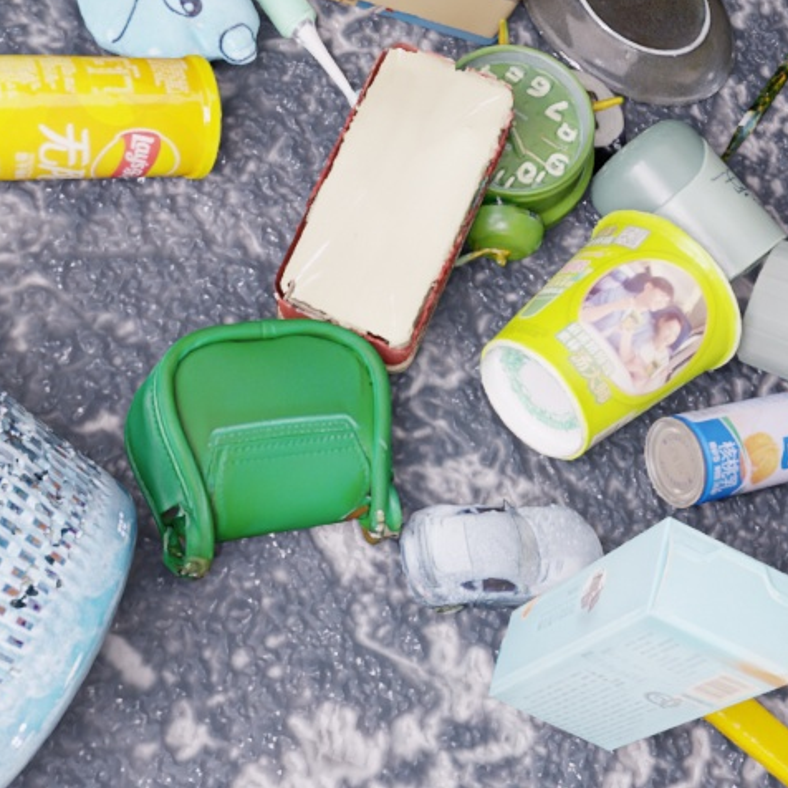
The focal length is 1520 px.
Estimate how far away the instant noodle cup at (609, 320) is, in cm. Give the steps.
Edges: (705, 249), (525, 445)
Physical size ≈ 15.3 cm
Size in pixels = sqrt((705 - 525)^2 + (445 - 249)^2) = 266 px
Distance from the camera = focal length * physical size / size in pixels = 1520 * 15.3 / 266 = 87.4 cm
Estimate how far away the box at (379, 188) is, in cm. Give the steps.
Edges: (452, 59), (339, 326)
Physical size ≈ 16.1 cm
Size in pixels = sqrt((452 - 339)^2 + (326 - 59)^2) = 290 px
Distance from the camera = focal length * physical size / size in pixels = 1520 * 16.1 / 290 = 84.4 cm
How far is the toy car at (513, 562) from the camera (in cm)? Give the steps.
Edges: (401, 553), (602, 553)
Physical size ≈ 10.8 cm
Size in pixels = 602 - 401 = 201 px
Distance from the camera = focal length * physical size / size in pixels = 1520 * 10.8 / 201 = 81.7 cm
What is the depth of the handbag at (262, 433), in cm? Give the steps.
Edges: (125, 446), (391, 446)
Physical size ≈ 13.6 cm
Size in pixels = 391 - 125 = 266 px
Distance from the camera = focal length * physical size / size in pixels = 1520 * 13.6 / 266 = 77.7 cm
